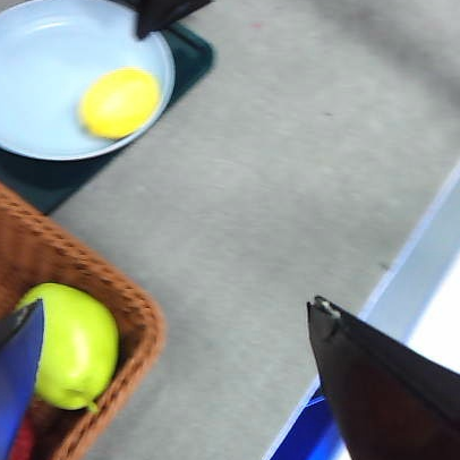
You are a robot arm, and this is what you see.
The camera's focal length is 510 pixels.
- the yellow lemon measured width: 0.080 m
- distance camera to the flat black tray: 0.543 m
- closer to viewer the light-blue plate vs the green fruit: The green fruit
